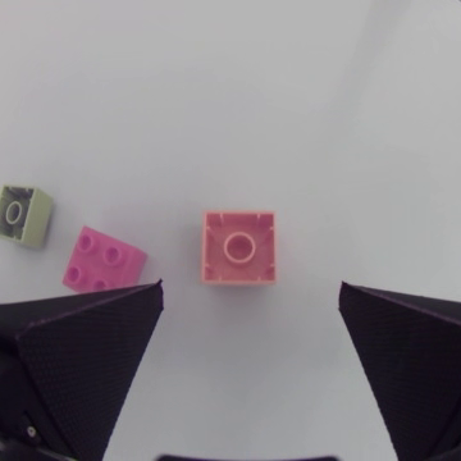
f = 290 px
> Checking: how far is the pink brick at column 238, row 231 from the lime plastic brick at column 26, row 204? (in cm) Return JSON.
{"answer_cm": 12.1}
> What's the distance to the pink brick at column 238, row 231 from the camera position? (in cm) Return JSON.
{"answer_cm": 12.7}
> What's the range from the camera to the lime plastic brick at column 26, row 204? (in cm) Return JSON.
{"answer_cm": 12.6}
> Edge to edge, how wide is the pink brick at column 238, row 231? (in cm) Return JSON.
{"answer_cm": 3.1}
